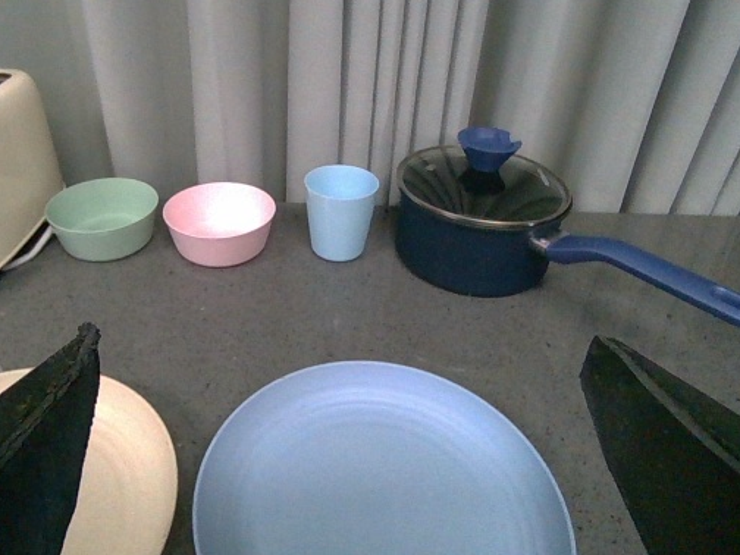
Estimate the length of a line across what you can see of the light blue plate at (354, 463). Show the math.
True size ≈ 22.1 cm
Edge pixels: (201, 463), (545, 463)
Apparent size = 545 - 201 = 344 px
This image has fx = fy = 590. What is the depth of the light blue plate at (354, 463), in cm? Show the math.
Distance from the camera = focal length × true size / apparent size = 590 × 22.1 / 344 = 37.9 cm
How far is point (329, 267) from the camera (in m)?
0.611
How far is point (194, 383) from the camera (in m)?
0.468
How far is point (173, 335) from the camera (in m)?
0.518
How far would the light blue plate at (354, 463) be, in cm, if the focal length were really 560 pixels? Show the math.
Distance from the camera = focal length × true size / apparent size = 560 × 22.1 / 344 = 36.0 cm
